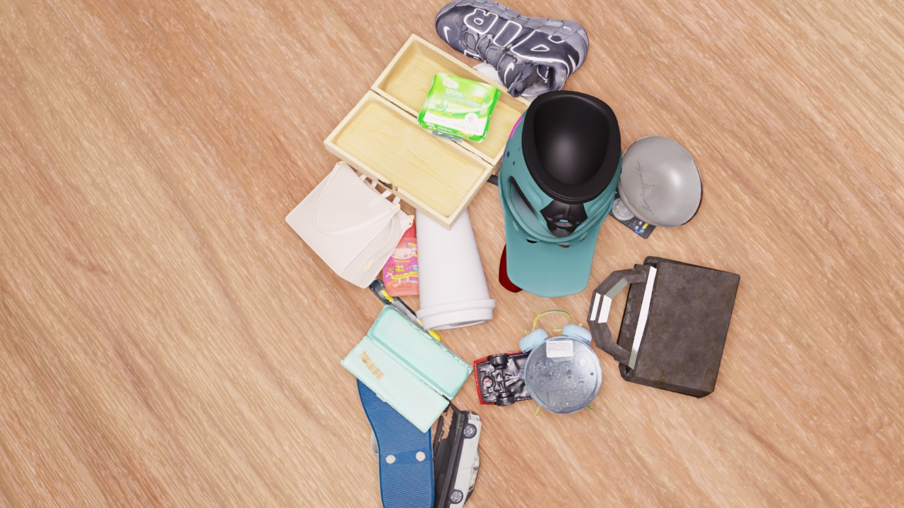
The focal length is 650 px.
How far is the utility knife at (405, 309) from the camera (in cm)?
112.0
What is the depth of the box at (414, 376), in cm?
107.9
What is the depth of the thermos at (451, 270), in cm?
105.8
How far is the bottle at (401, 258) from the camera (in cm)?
110.2
